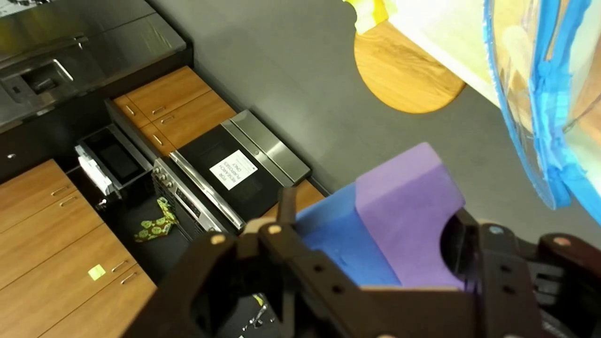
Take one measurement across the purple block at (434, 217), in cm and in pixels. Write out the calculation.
Actual size ≈ 3.8 cm
Opposite edges: (381, 250), (464, 199)
Apparent size = √((464 - 381)² + (250 - 199)²) = 97 px
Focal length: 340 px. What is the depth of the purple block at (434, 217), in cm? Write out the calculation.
Distance = focal length · actual size / apparent size = 340 · 3.8 / 97 = 13.3 cm
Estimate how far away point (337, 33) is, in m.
1.749
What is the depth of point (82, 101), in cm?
247.3
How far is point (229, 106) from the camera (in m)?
2.885
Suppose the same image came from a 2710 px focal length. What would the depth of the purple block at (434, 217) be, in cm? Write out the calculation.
Distance = focal length · actual size / apparent size = 2710 · 3.8 / 97 = 106.2 cm
